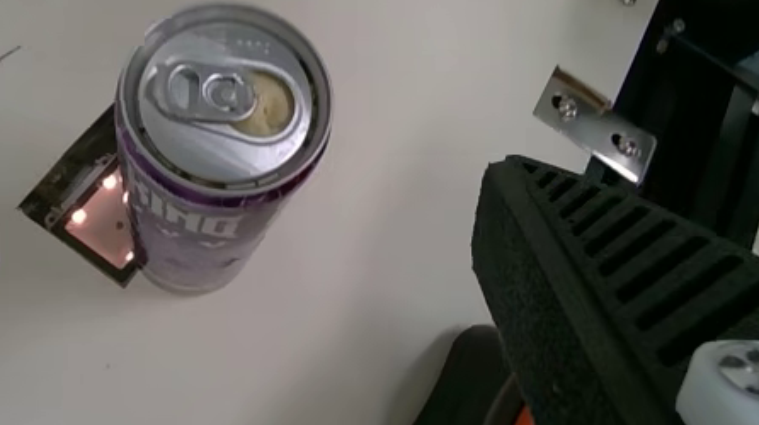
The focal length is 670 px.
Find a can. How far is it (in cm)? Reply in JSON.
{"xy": [222, 102], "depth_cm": 16.6}
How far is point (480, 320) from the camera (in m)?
0.313
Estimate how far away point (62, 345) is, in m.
0.275
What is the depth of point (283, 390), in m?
0.284
